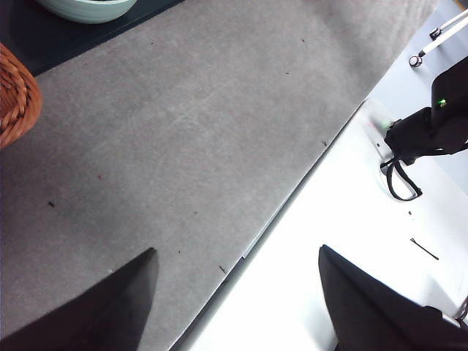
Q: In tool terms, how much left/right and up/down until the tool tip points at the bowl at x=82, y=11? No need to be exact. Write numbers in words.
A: Left: one hundred thirty-three millimetres and up: one hundred three millimetres
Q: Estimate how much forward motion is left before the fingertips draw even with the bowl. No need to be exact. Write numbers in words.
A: Two hundred six millimetres
